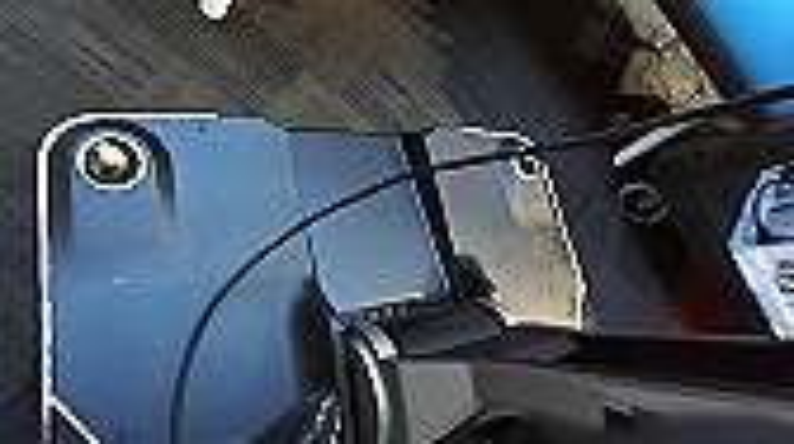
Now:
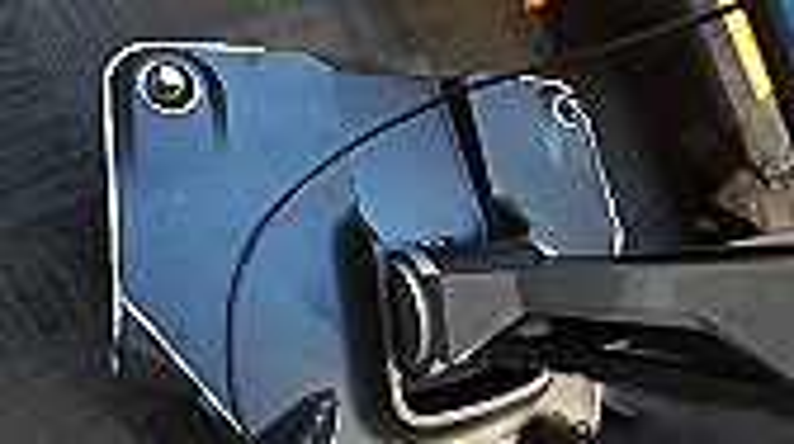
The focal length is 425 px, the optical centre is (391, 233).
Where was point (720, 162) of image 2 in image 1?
[615, 51]
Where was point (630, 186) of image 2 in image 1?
[548, 112]
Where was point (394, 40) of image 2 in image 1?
[268, 66]
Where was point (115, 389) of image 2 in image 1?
out of view
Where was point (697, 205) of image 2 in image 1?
[607, 102]
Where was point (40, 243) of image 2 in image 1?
out of view
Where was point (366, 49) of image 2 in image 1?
[243, 89]
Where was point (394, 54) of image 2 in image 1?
[274, 81]
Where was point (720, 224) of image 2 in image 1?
[633, 111]
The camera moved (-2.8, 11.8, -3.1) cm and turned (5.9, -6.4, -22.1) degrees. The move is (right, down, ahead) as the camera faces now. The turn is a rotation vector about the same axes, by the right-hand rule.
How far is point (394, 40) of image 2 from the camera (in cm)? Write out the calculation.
Match in image 1: (268, 66)
Lens distortion: small
Corrected for the turn = (268, 66) rotated by (-5.9, 6.4, 22.1) degrees = (380, 93)
Disparity in y = 93 - 40 = 53 px
Pixels from centre = 93 - 233 = -140 px
Depth = (focal length · move down - pixels from centre · move ahead) / disparity = (425 · 11.8 - (-140) · (-3.1)) / 53 = (5015 - 434) / 53 = 4581 / 53 = 86.4 cm
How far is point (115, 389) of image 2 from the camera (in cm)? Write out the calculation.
Match in image 1: out of view, so can't triangulate
Depth by eye ≈ 60.6 cm
